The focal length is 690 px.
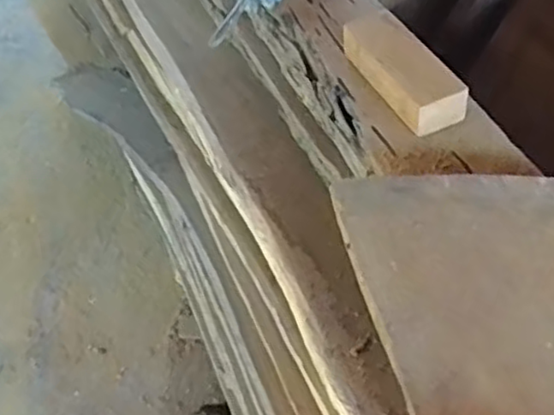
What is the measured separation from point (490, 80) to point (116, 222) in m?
0.910

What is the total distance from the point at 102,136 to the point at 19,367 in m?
0.620

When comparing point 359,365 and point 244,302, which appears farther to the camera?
point 244,302

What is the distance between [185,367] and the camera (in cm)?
140.2

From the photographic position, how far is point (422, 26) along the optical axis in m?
1.246

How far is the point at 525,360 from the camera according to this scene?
1.585ft

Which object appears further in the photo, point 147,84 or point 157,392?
point 157,392

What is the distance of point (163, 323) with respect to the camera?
1.486 m

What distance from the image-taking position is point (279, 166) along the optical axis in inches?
32.44

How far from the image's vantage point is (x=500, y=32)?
1.124m

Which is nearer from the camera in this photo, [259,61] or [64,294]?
[259,61]

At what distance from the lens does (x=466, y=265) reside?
0.539 metres

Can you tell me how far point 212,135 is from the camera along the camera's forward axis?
89.3 centimetres

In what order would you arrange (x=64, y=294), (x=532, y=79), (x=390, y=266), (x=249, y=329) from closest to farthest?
(x=390, y=266), (x=249, y=329), (x=532, y=79), (x=64, y=294)

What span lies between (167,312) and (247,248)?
1.994 feet

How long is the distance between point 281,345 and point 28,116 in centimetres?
130.7

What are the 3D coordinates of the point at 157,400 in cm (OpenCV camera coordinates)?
(-23.7, 38.2, 138.8)

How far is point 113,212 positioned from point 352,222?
1.139 m

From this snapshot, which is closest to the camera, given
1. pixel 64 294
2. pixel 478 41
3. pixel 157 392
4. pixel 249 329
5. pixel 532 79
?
pixel 249 329

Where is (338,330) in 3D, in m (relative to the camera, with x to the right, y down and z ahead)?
(0.060, 0.120, 0.678)

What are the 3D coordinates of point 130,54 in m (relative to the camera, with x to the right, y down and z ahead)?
(-0.273, -0.285, 1.269)

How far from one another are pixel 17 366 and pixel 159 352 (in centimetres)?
28.3

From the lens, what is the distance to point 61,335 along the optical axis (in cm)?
148.5
